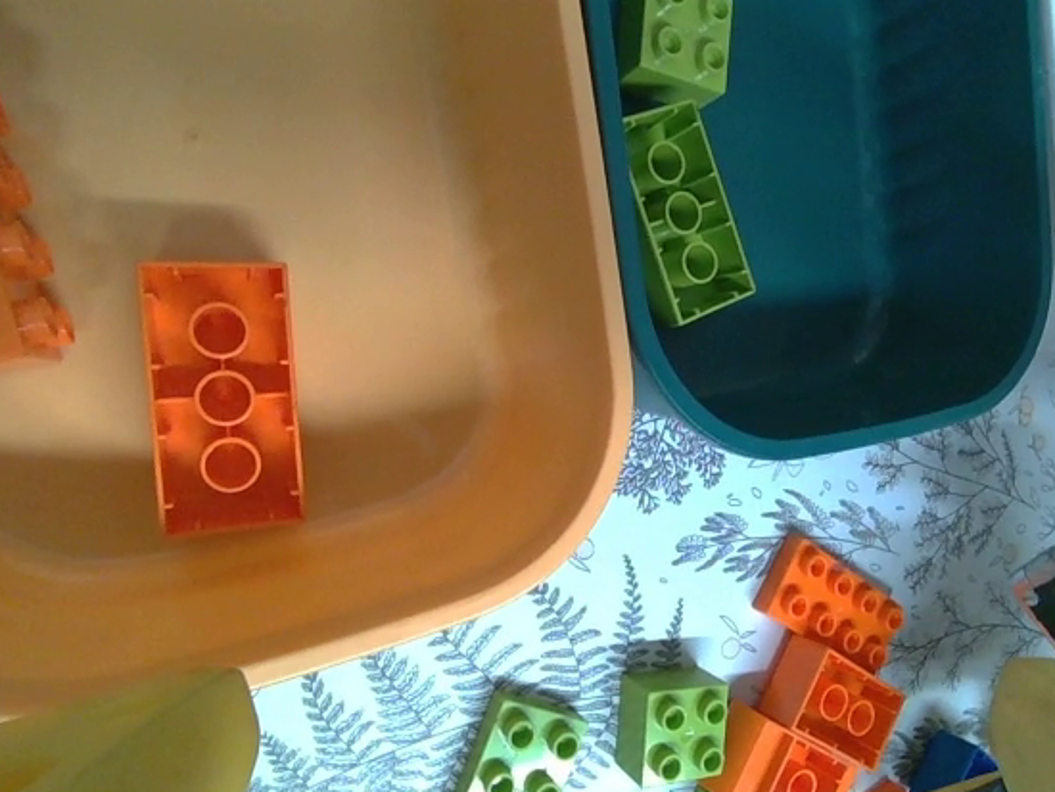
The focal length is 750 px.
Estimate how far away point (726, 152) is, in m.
0.264
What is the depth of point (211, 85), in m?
0.191
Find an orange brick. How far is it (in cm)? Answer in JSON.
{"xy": [223, 396], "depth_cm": 17.7}
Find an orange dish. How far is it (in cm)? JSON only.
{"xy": [415, 117], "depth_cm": 21.3}
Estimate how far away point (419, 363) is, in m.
0.217
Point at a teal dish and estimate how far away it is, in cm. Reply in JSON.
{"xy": [892, 192], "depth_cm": 29.0}
